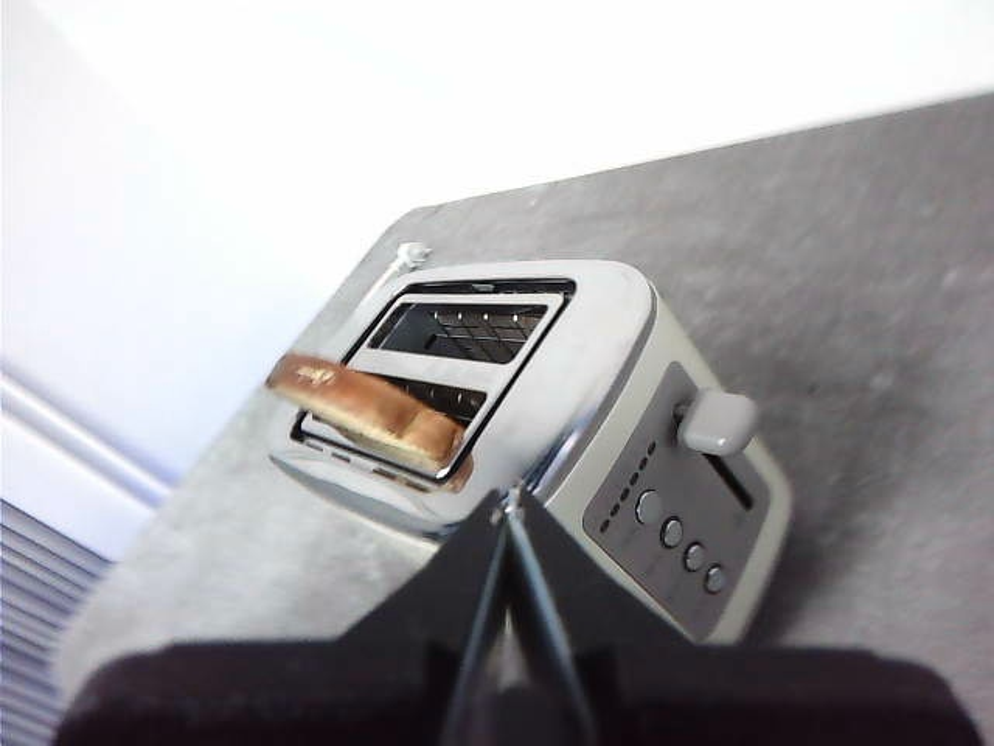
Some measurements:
From the image, the width of the lever located at (719,423) is estimated at 3.3 cm.
From the image, the width of the bread located at (378,415) is estimated at 2.8 cm.
The distance from the camera to the bread located at (378,415) is 29.1 cm.
The actual distance between the lever located at (719,423) and the toaster located at (584,400) is close to 5.7 cm.
The toaster located at (584,400) has a depth from the camera of 26.8 cm.
